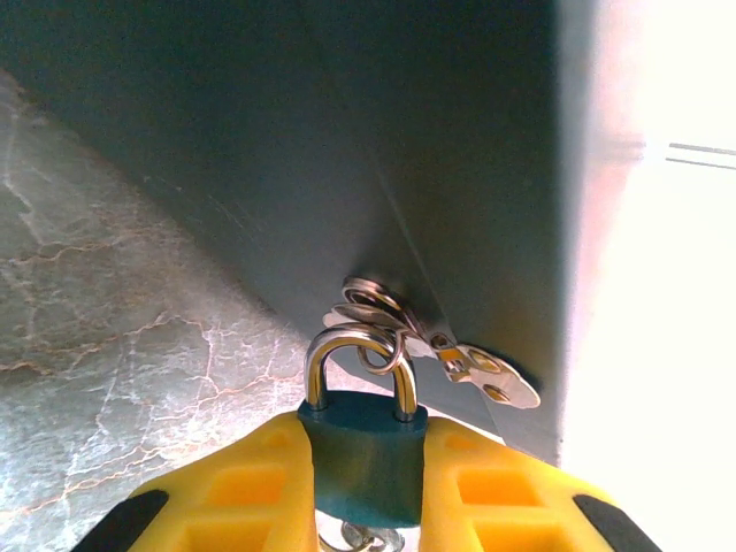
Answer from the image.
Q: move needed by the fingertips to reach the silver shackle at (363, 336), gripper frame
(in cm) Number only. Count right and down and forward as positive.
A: -0.1, -3.0, -0.6
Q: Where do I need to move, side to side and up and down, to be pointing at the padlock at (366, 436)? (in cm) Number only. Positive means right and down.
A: +0.0, -1.2
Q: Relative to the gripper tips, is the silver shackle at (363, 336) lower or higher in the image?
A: higher
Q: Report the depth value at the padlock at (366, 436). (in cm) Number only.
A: 7.9
